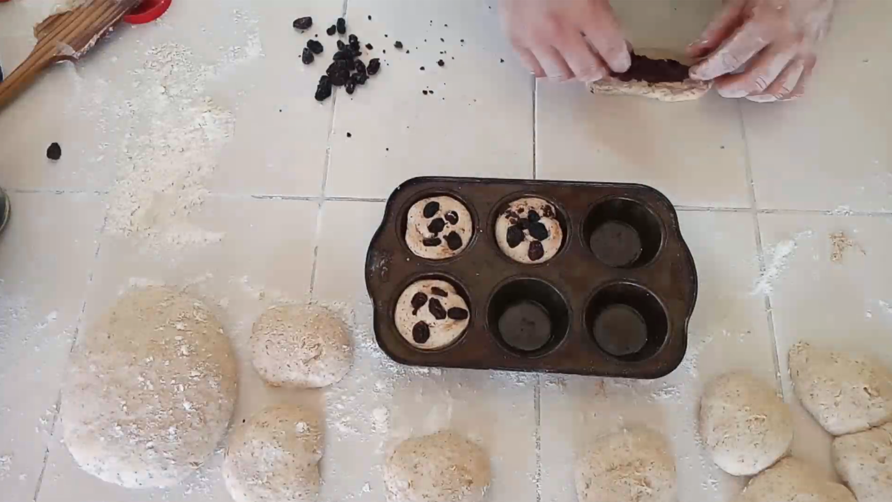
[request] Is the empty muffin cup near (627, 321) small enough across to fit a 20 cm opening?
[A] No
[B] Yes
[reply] B
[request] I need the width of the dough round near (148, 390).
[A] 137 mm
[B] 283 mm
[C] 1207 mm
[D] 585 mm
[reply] A
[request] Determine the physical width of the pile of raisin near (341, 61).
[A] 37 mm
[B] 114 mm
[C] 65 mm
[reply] C
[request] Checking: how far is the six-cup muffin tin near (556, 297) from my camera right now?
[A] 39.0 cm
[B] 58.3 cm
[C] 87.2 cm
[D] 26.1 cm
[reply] C
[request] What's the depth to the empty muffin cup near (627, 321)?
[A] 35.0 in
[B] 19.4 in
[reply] A
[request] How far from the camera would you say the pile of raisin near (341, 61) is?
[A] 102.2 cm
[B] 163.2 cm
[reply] A
